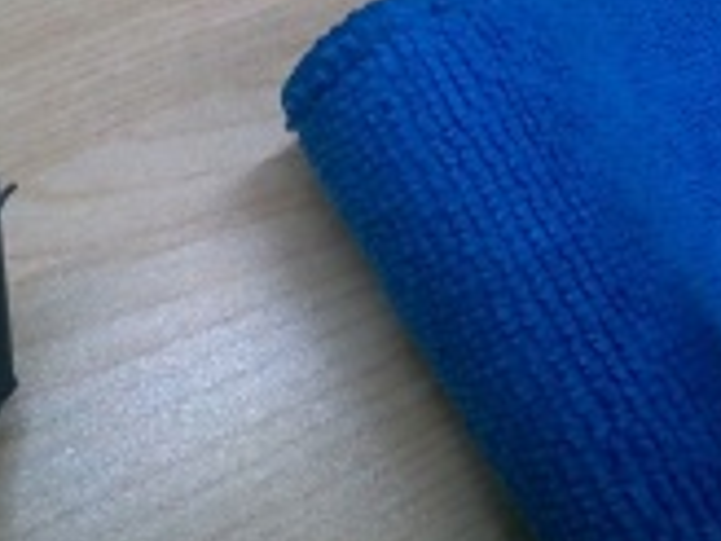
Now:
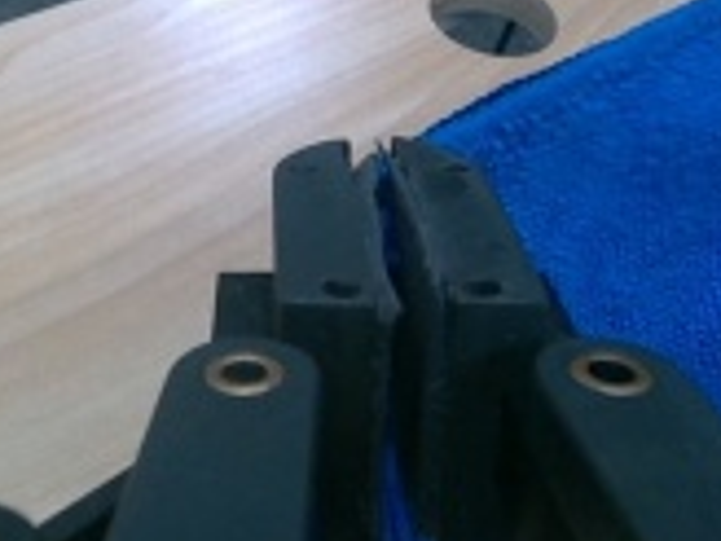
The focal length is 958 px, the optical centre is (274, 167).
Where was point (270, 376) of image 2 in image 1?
on the gripper
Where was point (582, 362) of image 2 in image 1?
on the gripper
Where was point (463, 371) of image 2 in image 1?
on the gripper
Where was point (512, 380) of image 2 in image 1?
on the gripper
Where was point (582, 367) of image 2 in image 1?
on the gripper
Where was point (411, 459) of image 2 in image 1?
on the gripper
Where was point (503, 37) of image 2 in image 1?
out of view
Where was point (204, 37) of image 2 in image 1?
out of view
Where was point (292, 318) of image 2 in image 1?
on the gripper
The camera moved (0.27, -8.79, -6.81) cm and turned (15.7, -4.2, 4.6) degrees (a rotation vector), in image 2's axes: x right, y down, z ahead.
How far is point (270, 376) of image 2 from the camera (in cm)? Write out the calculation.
Same point in image 1: it moves with the camera, so can't triangulate
Depth: about 7.2 cm
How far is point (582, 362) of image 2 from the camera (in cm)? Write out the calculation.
Same point in image 1: it moves with the camera, so can't triangulate
Depth: about 7.1 cm
